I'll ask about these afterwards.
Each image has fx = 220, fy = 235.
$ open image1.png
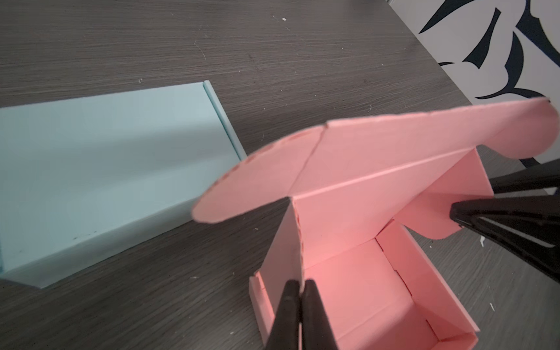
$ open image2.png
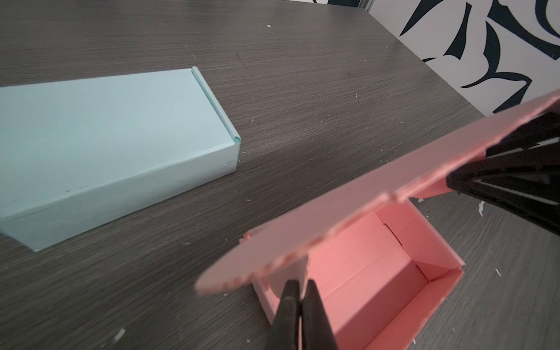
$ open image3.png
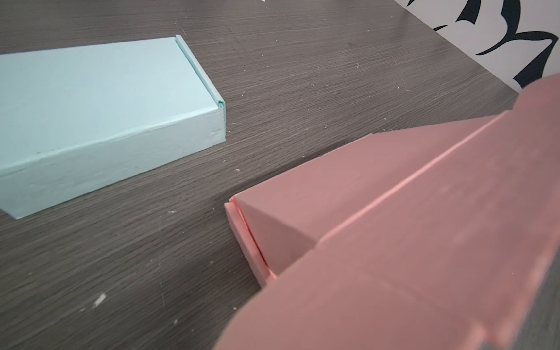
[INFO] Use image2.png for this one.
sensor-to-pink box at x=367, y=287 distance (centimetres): 20.0
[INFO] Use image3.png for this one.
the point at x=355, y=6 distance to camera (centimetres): 47.3
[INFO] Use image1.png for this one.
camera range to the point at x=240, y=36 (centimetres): 32.6
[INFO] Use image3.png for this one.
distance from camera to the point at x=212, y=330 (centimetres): 14.7
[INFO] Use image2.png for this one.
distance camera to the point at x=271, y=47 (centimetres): 37.8
